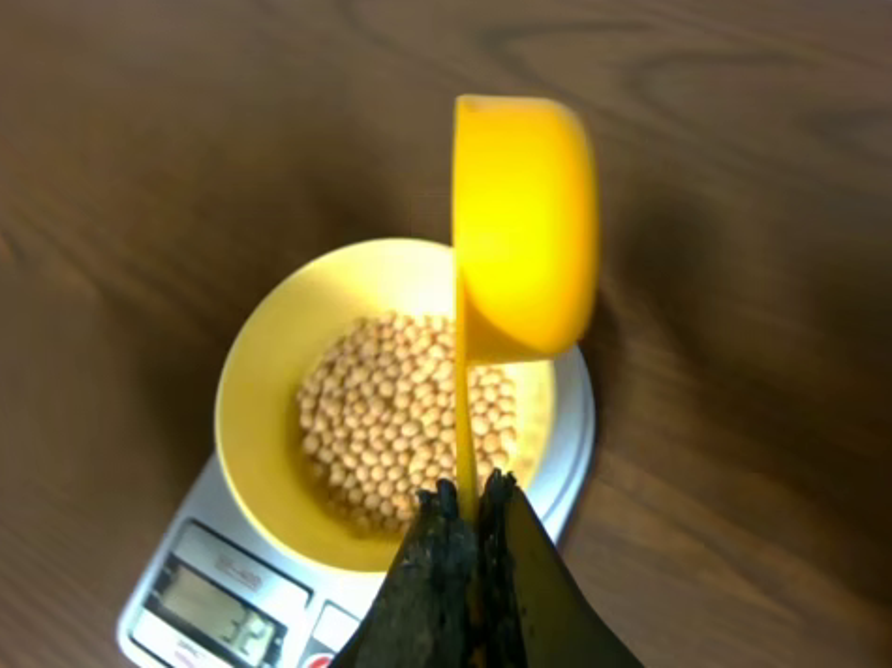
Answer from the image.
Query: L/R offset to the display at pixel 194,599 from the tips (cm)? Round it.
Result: About 11 centimetres to the left, I think.
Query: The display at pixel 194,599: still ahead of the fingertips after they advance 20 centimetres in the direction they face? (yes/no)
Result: No.
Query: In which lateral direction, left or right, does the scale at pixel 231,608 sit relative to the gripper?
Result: Hmm, left.
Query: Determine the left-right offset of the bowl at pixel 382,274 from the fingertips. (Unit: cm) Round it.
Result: About 3 centimetres to the left.
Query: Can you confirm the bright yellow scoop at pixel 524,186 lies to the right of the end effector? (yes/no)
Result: Yes.
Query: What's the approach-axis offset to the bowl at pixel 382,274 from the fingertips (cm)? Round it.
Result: About 15 centimetres along the axis.
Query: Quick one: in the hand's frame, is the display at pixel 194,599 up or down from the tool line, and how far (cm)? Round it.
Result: You'd move 14 centimetres down.
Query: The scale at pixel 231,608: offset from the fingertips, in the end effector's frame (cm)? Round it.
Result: It's 9 centimetres to the left, 14 centimetres down and 11 centimetres forward.
